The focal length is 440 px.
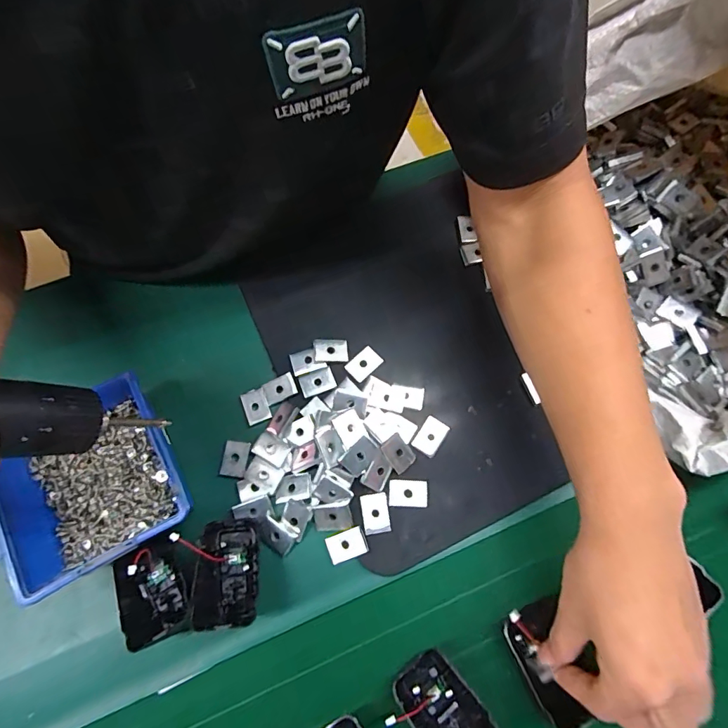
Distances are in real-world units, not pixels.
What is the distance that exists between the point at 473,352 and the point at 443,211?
0.447ft

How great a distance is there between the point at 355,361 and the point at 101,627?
26.7 cm

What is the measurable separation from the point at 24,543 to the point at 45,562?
0.019 meters

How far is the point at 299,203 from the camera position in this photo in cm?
31.5

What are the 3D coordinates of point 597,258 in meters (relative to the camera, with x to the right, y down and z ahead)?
(0.138, -0.062, 0.261)

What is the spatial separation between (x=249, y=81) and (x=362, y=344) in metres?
0.215

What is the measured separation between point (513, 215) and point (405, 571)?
261 mm

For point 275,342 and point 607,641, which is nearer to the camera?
point 607,641

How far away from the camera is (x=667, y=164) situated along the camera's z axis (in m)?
0.391

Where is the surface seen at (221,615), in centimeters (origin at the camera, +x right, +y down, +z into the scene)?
(-10.0, 17.6, 31.1)

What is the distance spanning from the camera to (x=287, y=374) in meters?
0.368

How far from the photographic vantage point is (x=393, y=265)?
397 millimetres

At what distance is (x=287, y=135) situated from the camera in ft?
0.780

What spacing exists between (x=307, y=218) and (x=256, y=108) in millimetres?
131

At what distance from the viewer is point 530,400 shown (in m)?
0.371

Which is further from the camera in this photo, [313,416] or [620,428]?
[313,416]

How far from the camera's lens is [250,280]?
0.396 m

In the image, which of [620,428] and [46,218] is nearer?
[620,428]

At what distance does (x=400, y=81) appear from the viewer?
0.747ft

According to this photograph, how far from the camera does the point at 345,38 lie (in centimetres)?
19.6

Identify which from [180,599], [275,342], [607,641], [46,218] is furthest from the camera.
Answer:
[275,342]

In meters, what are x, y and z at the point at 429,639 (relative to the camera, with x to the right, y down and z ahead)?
(0.050, 0.212, 0.340)

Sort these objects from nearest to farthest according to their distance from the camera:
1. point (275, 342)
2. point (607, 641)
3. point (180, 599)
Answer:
point (607, 641)
point (180, 599)
point (275, 342)
